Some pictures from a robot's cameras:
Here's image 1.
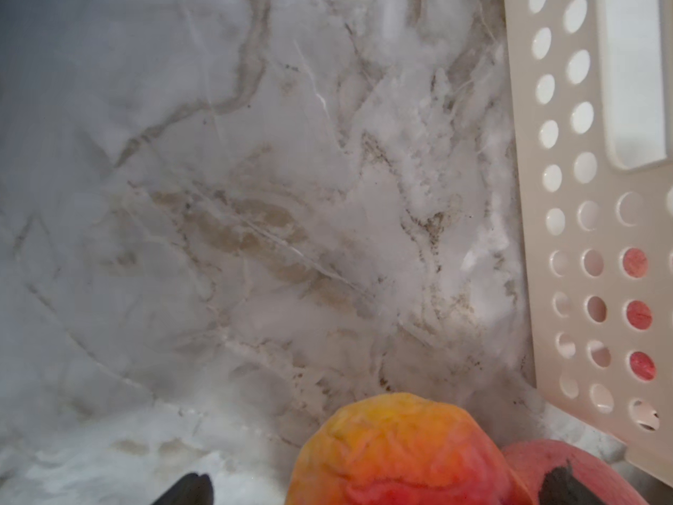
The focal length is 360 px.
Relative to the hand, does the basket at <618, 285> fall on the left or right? The side of the gripper that the basket at <618, 285> is on is the right.
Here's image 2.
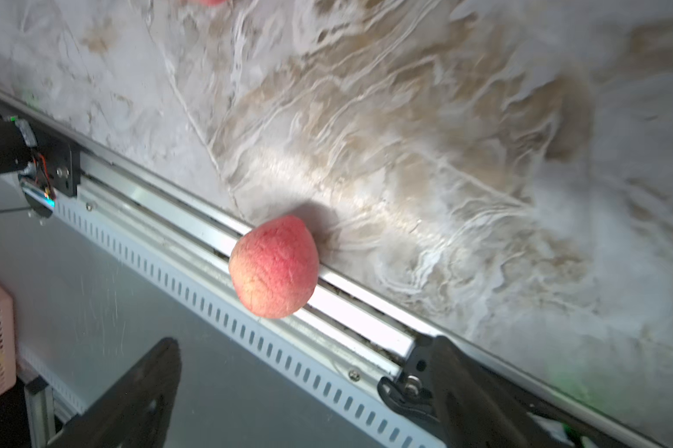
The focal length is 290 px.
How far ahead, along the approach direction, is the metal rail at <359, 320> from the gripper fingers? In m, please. The remaining forward travel before the fingers are even with the metal rail at <359, 320> is 0.112 metres.
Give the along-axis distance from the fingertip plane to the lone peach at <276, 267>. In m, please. In the pointing direction, the distance still to close between the jaws and the lone peach at <276, 267> is 0.091 metres.
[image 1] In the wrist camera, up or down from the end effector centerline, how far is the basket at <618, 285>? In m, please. Aligning the fingers with the basket at <618, 285>, as seen in the wrist camera, takes a vertical move of 0.038 metres up.
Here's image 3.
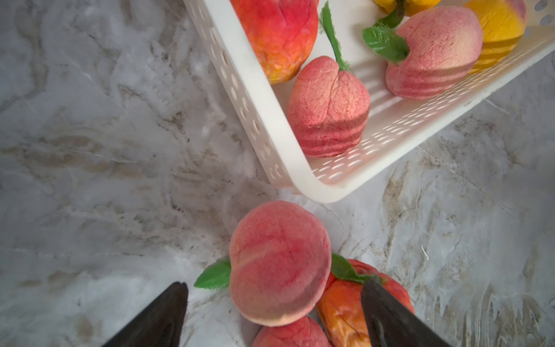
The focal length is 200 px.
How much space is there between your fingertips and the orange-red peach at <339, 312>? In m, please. From the fingertips, the distance to the orange-red peach at <339, 312> comes to 0.058 metres.
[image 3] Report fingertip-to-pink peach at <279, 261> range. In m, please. The pink peach at <279, 261> sits 0.014 metres from the gripper's fingertips.
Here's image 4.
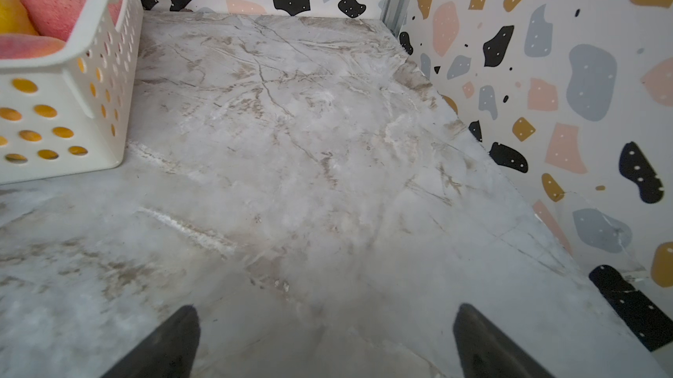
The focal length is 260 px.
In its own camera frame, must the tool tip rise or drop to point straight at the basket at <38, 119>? To aim directly at the basket at <38, 119>, the end effector must shift, in its own camera frame, up.
